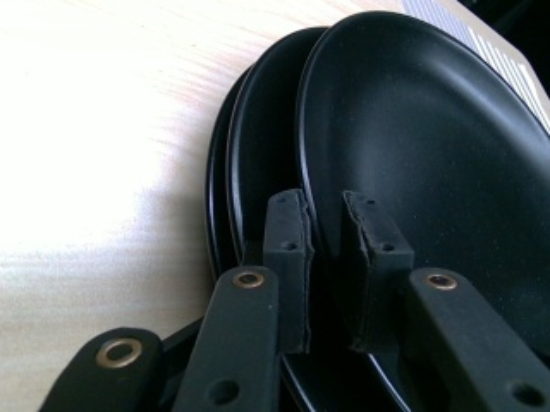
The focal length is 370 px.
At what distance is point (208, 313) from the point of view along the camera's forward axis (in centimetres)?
6.3

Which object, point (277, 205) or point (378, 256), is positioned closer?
point (378, 256)

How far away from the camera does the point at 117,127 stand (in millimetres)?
136

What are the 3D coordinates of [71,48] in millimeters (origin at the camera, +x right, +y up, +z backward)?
(-74, 57, -139)

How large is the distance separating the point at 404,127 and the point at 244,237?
0.13m

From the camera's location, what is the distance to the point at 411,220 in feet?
0.58

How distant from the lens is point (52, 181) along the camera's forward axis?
117 mm

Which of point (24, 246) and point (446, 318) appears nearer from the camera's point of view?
point (446, 318)

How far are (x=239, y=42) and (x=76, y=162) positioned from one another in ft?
0.36

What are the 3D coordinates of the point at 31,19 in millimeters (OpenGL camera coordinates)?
(-86, 66, -135)

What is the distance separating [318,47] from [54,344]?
0.473 feet

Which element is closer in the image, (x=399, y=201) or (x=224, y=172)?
(x=224, y=172)

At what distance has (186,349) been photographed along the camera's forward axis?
0.07 metres

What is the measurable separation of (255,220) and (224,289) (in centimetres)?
3.7

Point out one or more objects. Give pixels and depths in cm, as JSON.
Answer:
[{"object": "top plate", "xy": [442, 162], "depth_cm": 20.2}]

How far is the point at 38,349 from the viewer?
9.8 cm

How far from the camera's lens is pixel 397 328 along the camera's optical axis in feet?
0.25

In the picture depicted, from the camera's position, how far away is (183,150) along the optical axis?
148 mm
